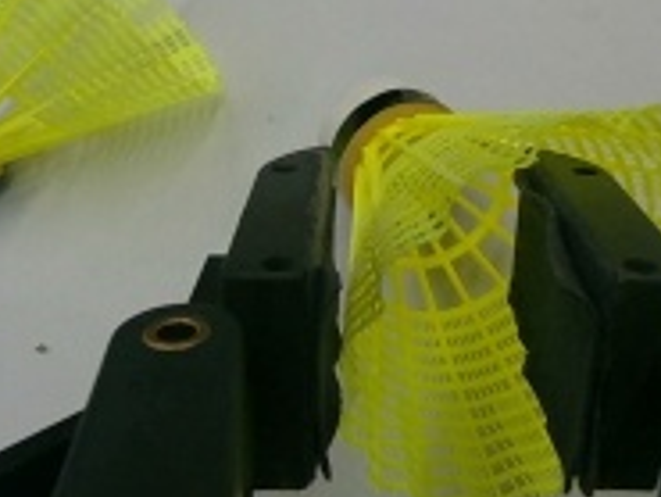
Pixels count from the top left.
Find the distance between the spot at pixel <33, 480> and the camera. ~2.8 inches
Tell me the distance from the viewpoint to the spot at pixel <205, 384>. ~2.7 inches
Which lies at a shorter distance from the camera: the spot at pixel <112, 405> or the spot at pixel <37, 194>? The spot at pixel <112, 405>
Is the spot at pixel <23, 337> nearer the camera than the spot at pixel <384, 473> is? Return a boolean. False
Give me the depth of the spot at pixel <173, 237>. ~7.0 inches
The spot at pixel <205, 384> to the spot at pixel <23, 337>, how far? ~4.7 inches
